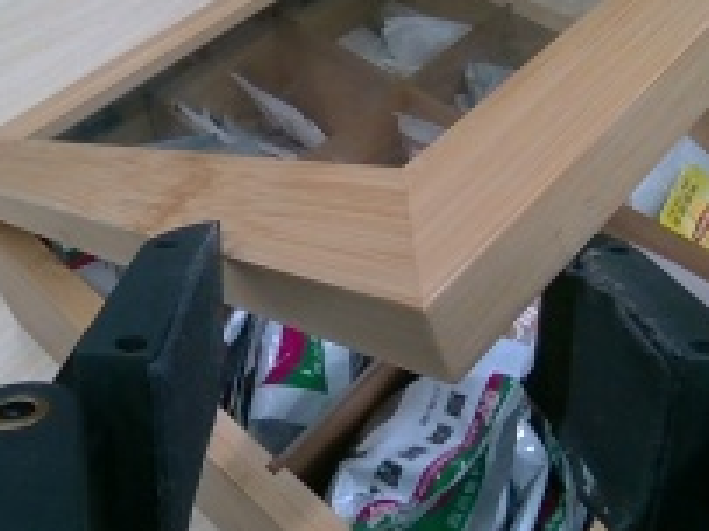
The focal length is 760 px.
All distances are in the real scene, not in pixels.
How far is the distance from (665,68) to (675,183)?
0.176m

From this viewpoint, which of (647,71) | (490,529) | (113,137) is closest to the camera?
(647,71)

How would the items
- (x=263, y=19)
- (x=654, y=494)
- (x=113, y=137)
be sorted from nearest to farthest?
(x=654, y=494), (x=113, y=137), (x=263, y=19)

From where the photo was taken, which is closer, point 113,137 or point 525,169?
point 525,169

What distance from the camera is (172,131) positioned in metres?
0.285

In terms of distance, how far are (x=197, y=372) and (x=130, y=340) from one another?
12mm

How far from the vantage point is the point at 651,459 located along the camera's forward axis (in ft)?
0.241

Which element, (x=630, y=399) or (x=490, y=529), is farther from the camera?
(x=490, y=529)

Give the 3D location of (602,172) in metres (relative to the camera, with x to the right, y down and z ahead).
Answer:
(0.030, -0.011, 0.093)

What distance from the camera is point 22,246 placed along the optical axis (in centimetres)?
23.7

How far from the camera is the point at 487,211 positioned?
0.084m

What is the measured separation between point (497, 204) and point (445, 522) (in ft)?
0.427

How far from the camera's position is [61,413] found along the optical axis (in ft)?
0.222

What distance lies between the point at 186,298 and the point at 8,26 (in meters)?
0.422

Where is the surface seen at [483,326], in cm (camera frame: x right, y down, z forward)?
(1.4, 0.7, 8.6)

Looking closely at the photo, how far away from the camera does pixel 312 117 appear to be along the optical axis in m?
0.289

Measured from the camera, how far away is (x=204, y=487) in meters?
0.234

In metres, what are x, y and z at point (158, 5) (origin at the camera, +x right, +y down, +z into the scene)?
(-0.118, -0.157, 0.449)

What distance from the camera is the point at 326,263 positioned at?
0.089 m

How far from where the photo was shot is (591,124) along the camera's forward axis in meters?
0.091

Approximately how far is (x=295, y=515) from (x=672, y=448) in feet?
0.432
